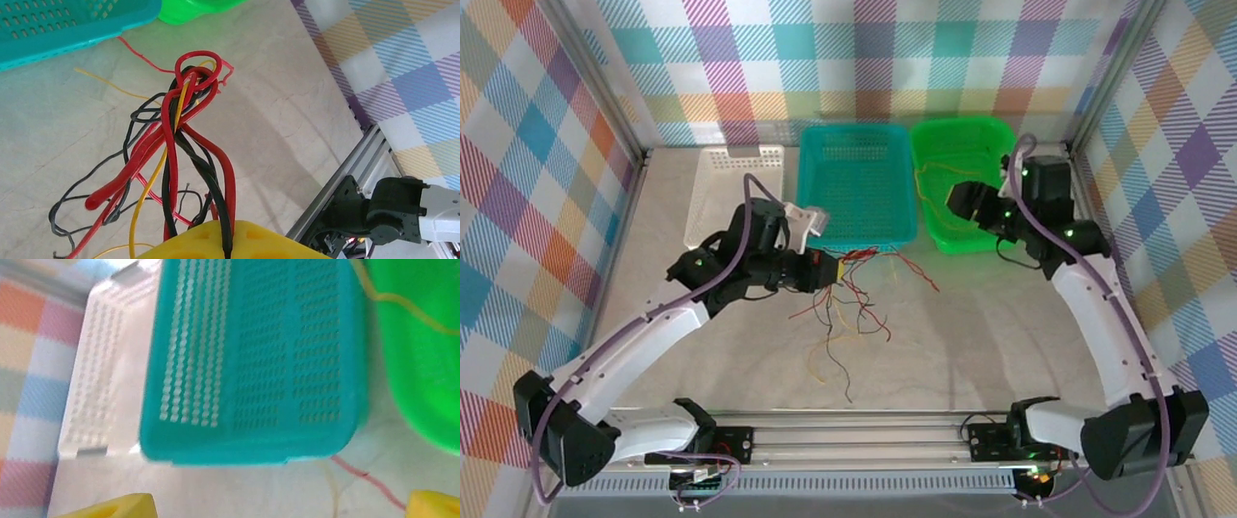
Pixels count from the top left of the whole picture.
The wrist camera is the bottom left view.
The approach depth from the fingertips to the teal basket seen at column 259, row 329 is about 40cm.
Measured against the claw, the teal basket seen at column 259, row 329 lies left.
